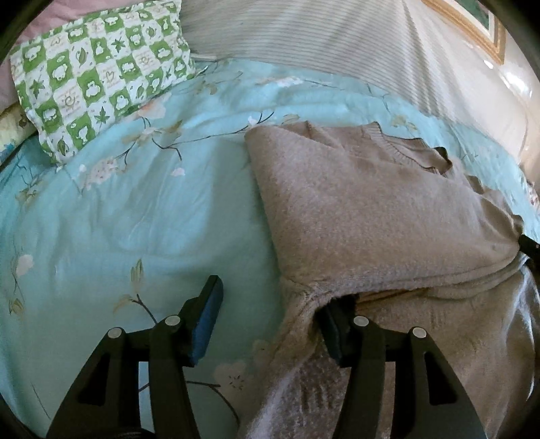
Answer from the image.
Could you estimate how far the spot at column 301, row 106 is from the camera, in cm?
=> about 25.8 cm
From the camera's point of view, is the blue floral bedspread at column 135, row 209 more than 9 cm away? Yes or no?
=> yes
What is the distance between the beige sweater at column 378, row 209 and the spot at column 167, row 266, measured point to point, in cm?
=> about 14.1 cm
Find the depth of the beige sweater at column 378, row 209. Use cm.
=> about 12.6 cm
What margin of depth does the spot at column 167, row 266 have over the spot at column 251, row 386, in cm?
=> about 3.3 cm
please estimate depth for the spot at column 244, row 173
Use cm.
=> about 16.9 cm
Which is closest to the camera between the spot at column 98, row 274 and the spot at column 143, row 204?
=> the spot at column 98, row 274
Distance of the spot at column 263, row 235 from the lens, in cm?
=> about 13.6 cm
